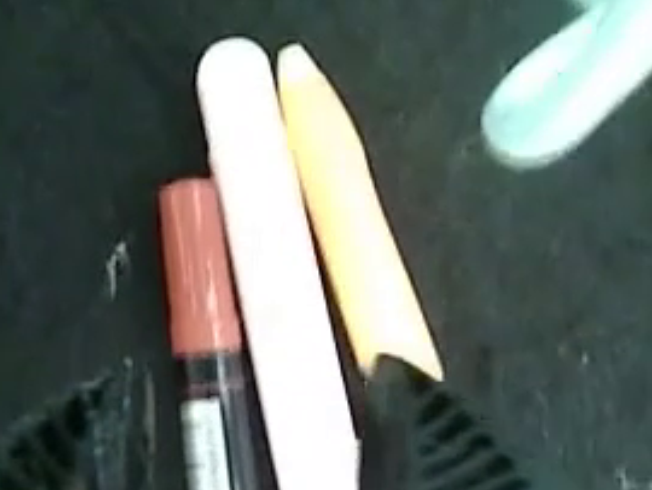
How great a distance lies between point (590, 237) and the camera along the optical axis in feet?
0.65

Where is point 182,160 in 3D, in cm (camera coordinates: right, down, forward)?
(-2.4, -1.4, 17.8)

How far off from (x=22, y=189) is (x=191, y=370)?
4.0 cm

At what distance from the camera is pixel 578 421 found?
19.0 cm

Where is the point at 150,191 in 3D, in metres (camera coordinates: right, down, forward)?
(-0.029, -0.009, 0.176)

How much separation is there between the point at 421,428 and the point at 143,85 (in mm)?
85

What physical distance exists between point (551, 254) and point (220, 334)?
6.3cm

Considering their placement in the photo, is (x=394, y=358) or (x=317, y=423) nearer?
(x=394, y=358)

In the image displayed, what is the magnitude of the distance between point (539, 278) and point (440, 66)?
1.61 inches

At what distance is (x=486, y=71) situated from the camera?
0.644ft

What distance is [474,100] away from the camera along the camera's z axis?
19.5cm

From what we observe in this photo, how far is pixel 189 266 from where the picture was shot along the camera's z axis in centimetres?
16.8

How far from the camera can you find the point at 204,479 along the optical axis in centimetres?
16.3

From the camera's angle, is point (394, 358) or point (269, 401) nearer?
point (394, 358)

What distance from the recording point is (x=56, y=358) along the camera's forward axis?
0.17 m

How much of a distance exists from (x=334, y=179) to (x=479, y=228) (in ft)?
0.11

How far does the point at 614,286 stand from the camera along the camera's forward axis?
19.6 cm

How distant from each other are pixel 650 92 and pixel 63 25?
0.349ft

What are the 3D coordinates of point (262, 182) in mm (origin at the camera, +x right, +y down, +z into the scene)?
(-10, -10, 167)

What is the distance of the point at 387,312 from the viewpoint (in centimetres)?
16.8
